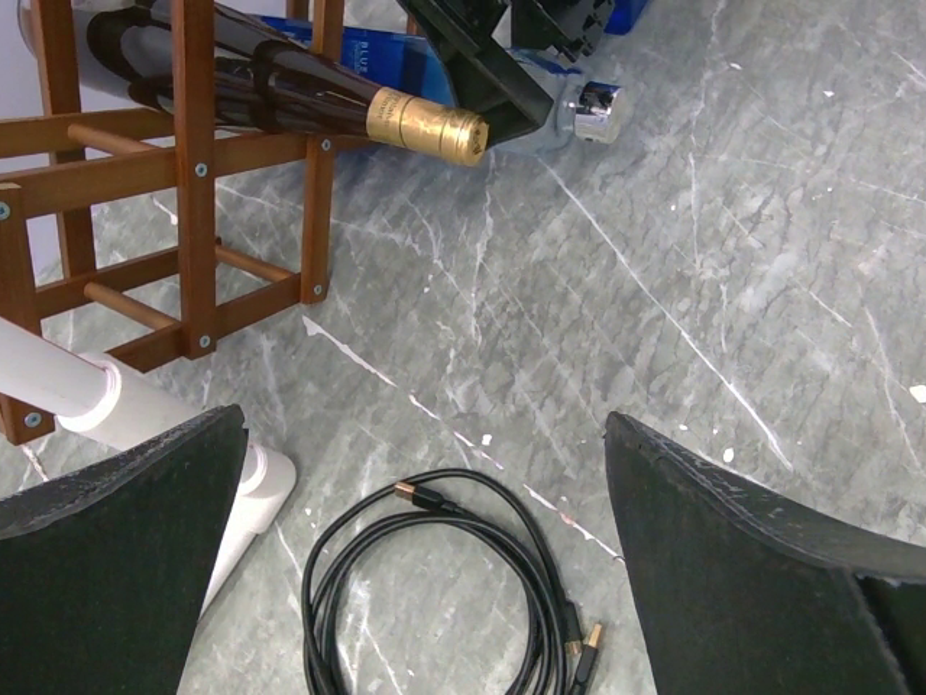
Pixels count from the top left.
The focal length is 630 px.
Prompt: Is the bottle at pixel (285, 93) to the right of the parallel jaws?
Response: Nope.

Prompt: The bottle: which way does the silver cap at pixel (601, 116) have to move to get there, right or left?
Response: left

